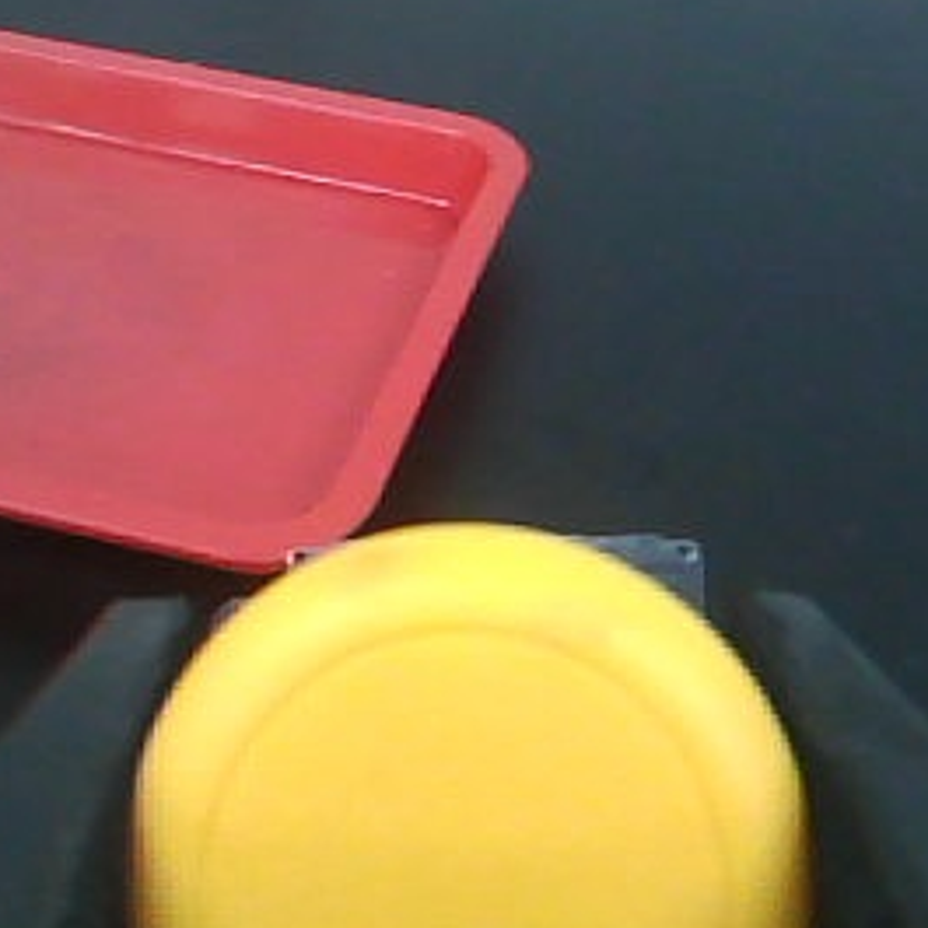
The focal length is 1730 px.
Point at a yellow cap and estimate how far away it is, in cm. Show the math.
Pixel: (471, 894)
Opposite edges: (138, 857), (803, 857)
Apparent span = 803 − 138 = 665 px
Physical span ≈ 3.4 cm
Distance from the camera = focal length × physical span ÷ apparent span = 1730 × 3.4 ÷ 665 = 8.8 cm
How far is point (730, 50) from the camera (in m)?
0.82
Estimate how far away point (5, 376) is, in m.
0.58
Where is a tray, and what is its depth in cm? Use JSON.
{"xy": [82, 288], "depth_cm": 62.8}
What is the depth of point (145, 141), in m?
0.71
